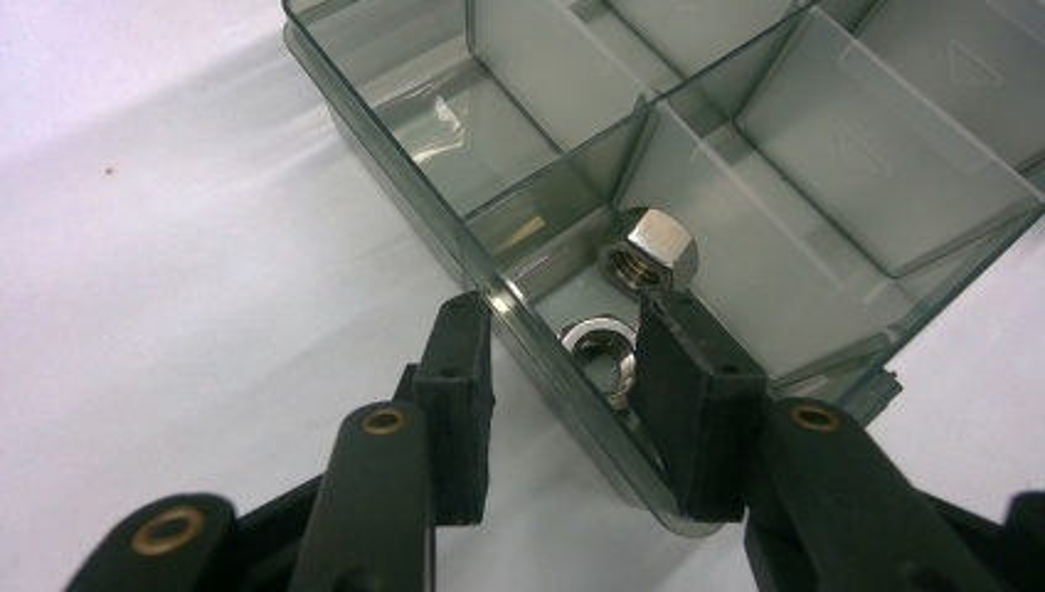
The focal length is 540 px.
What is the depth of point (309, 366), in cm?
12.5
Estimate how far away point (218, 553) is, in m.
0.051
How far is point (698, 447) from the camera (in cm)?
6.9
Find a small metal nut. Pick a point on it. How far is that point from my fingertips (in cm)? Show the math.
Where the fingertips would meet: at (567, 332), depth ≈ 11.4 cm
Small metal nut: at (646, 245), depth ≈ 11.8 cm
Ahead = object depth - fingertip depth = 11.8 - 11.4 = 0.4 cm
Right of the fingertips ≈ 1.8 cm
Down from the fingertips ≈ -1.9 cm
Straight-line distance = √(ahead² + right² + down²) = √(0.4² + 1.8² + (-1.9)²) = 2.6 cm
